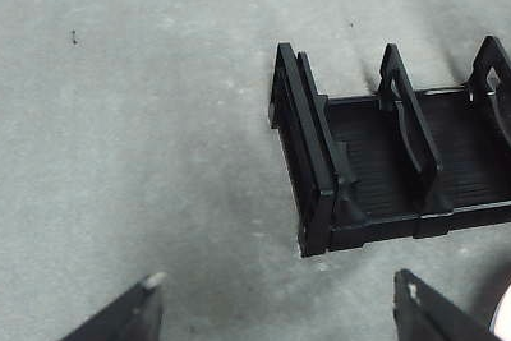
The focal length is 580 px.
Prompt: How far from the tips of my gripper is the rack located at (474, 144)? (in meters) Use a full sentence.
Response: From the end effector fingertips to the rack located at (474, 144) it is 0.347 m.

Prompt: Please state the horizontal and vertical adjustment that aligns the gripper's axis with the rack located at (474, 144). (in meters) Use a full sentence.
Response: In the gripper's frame, pointing the fingers straight at the rack located at (474, 144) calls for a shift of 0.146 m to the right and 0.077 m down.

